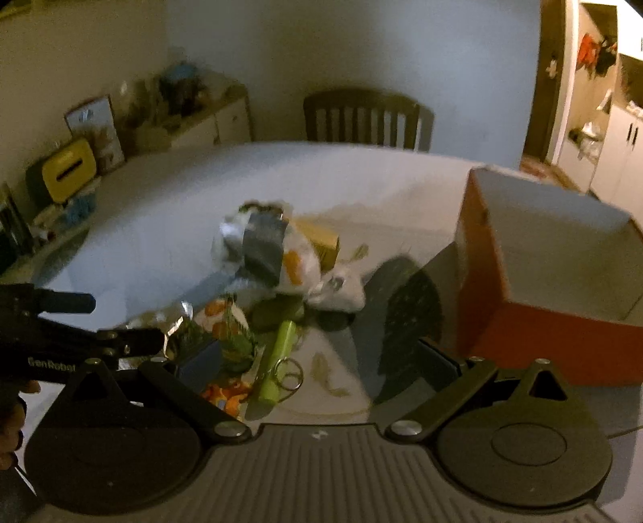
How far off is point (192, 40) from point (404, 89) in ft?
3.171

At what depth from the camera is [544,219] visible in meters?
0.307

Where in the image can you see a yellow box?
(322,241)

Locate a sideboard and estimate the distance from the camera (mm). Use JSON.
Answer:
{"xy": [193, 121], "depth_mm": 876}

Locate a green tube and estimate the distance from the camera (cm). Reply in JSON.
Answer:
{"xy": [279, 354], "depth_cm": 25.5}

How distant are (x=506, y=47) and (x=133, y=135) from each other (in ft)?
4.621

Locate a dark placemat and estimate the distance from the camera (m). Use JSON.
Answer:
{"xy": [402, 306], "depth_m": 0.305}

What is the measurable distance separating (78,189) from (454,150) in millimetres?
1416

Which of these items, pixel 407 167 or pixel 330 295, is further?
pixel 407 167

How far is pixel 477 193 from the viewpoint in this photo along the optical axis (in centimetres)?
27.1

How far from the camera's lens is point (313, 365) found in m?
0.262

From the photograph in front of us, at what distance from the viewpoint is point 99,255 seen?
0.404 meters

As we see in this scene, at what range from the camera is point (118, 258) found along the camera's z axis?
0.395 metres

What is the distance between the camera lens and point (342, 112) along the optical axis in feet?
3.546

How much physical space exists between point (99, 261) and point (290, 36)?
1.107 m

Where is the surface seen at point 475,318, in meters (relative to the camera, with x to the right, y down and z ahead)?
(0.128, 0.040, 0.223)

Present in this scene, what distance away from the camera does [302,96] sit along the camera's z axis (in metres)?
1.128

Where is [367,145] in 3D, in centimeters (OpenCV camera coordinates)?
(19.6, -52.1, 117.1)

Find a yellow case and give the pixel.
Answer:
[68,169]

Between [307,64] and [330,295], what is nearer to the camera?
[330,295]

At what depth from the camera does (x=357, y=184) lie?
497 mm

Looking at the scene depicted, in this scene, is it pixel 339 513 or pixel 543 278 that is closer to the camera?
pixel 339 513

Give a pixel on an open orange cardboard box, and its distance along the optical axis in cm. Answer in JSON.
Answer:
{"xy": [543, 282], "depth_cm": 30.8}
